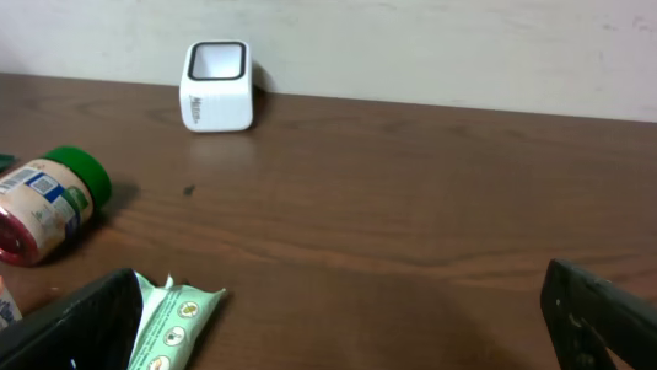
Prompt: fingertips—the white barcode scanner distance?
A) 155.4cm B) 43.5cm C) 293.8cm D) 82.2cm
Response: B

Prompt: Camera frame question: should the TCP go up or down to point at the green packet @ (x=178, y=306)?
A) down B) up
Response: A

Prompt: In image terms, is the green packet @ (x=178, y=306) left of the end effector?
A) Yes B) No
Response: A

